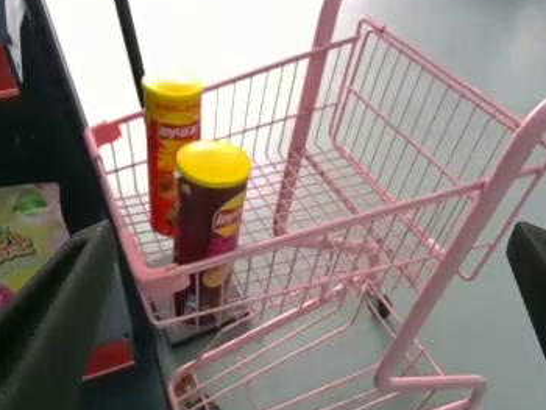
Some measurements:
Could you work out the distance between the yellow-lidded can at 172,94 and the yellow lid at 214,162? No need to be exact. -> 153 millimeters
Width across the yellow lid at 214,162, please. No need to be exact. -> 68 millimeters
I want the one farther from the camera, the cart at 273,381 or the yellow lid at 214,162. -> the cart
